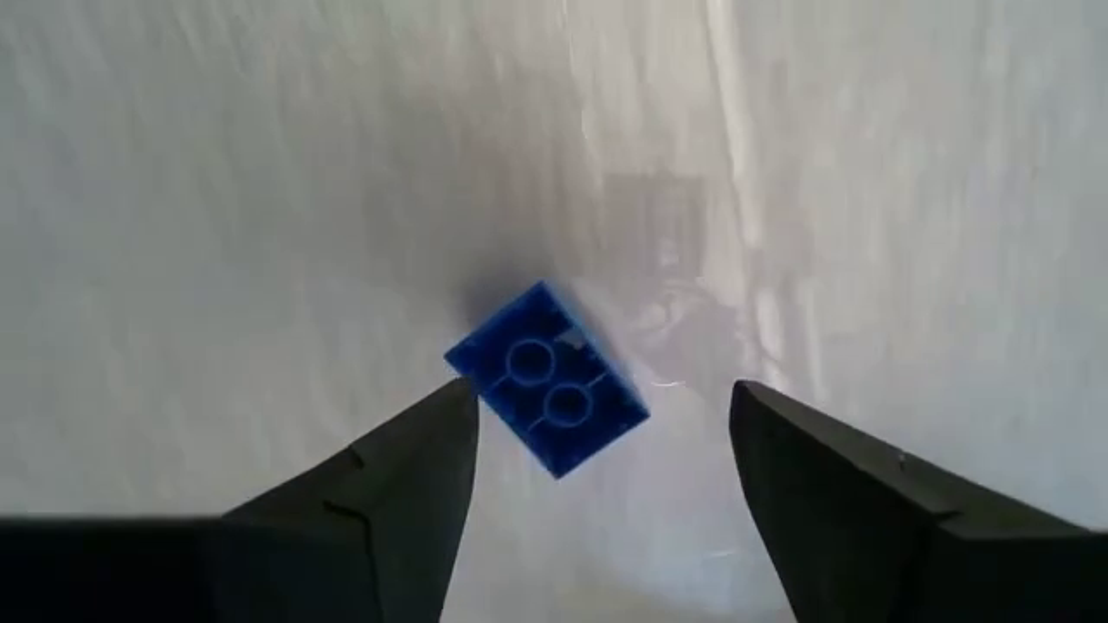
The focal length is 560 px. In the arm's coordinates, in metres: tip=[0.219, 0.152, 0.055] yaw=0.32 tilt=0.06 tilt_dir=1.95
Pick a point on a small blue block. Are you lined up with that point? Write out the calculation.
Small blue block: pixel (546, 379)
Going straight down, the gripper lands at: (596, 348)
Gap right in the image ≈ -0.013 m
Gap up in the image ≈ -0.007 m
Image right, in the arm's axes = (cos(yaw), sin(yaw)) = (cos(0.32), sin(0.32)) = (0.949, 0.315)
Image up, in the arm's axes = (-sin(yaw), cos(yaw)) = (-0.315, 0.949)
Move = gap right · image right + gap up · image up = -0.013 · (0.949, 0.315) + (-0.007) · (-0.315, 0.949) = (-0.010, -0.011) m
Target = tip + move = (0.219, 0.152) + (-0.010, -0.011) = (0.209, 0.141) m
Length of the move = √((-0.010)² + (-0.011)²) = 0.015 m
Lined up (within 0.02 m)? 0.015 < 0.02, so yes
